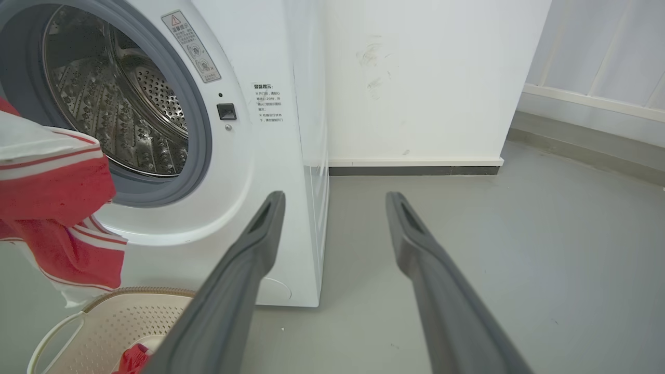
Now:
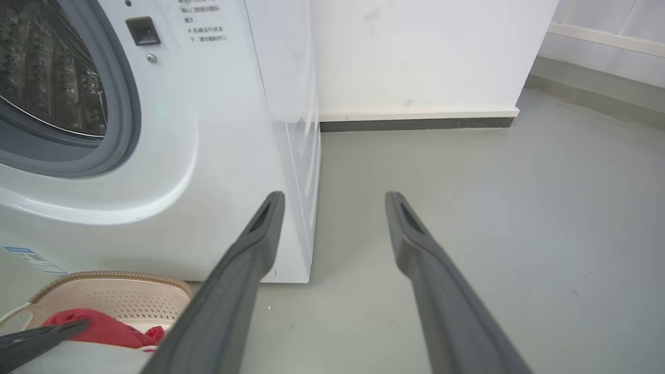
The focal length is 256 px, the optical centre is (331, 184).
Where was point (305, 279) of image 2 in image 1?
[316, 303]
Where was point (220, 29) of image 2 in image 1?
[279, 115]
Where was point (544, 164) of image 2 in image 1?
[527, 208]
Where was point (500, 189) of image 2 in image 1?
[488, 229]
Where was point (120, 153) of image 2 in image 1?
[187, 188]
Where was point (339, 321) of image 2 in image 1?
[345, 341]
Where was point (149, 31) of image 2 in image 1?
[230, 111]
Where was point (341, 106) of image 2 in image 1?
[348, 154]
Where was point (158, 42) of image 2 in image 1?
[235, 118]
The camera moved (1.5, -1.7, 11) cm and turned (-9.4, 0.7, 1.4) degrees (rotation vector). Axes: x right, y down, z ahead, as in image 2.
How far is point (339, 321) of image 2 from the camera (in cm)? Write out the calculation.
Match in image 1: (345, 341)
Lens distortion: small
Without the rotation = (345, 341) rotated by (9.4, -0.7, -1.4) degrees = (344, 288)
Shift in y = 288 - 321 = -33 px
Pixels from centre = 288 - 184 = 104 px
Depth = (focal length × move down - pixels from centre × move ahead) / shift = (256 × (-1.7) - 104 × 11) / (-33) = (-435.2 - 1144) / (-33) = -1579.2 / (-33) = 47.9 cm
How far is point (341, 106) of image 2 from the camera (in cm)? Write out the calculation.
Match in image 1: (348, 154)
Lens distortion: small
Without the rotation = (348, 154) rotated by (9.4, -0.7, -1.4) degrees = (344, 110)
Shift in y = 110 - 106 = 4 px, too small to triangulate
Estimated depth ≈ 88.8 cm
